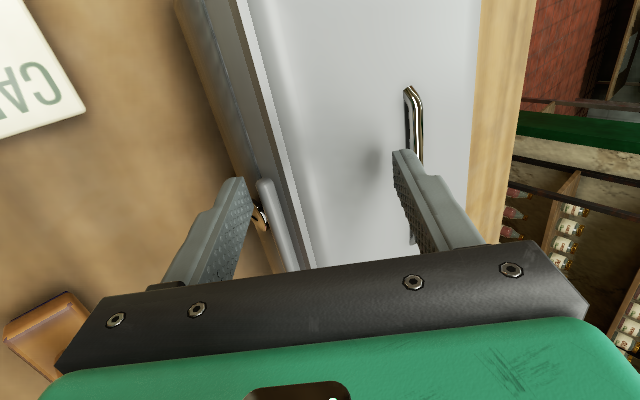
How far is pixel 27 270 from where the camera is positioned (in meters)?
0.16

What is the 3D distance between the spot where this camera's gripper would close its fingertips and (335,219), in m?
0.02

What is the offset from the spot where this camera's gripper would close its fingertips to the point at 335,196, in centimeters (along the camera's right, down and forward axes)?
(0.8, 0.8, -0.3)

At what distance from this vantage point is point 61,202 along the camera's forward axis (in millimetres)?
157

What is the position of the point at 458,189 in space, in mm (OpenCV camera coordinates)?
(108, -8, 249)

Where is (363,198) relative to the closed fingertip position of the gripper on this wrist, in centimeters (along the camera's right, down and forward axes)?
(2.4, 0.9, 1.2)

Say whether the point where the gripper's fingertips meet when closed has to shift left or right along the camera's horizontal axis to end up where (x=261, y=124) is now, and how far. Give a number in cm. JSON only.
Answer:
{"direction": "left", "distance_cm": 2.5}

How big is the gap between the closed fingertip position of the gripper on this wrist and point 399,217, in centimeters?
7.0

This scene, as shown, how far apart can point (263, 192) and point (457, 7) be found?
5.79 inches

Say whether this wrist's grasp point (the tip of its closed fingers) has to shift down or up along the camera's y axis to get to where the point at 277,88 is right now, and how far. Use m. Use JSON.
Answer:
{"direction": "up", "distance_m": 0.033}

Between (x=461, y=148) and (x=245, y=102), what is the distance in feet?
0.54

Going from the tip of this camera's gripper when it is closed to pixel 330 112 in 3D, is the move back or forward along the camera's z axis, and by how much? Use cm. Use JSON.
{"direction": "back", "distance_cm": 2.3}

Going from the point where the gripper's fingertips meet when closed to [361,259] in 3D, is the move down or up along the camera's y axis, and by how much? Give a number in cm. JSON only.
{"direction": "down", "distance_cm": 4.6}

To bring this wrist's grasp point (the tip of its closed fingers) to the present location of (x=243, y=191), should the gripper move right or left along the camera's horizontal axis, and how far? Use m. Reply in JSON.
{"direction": "left", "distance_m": 0.037}

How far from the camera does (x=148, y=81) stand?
164 mm

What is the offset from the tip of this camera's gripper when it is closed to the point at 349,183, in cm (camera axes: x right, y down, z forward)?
(1.6, 0.2, 0.0)

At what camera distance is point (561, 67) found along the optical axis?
2.99m

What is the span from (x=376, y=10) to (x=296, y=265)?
0.443 ft

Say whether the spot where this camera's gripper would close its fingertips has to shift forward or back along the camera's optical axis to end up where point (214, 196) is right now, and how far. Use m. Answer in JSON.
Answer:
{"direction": "forward", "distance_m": 0.044}

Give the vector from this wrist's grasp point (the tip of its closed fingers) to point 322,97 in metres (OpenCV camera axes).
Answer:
(0.001, -0.034, -0.028)
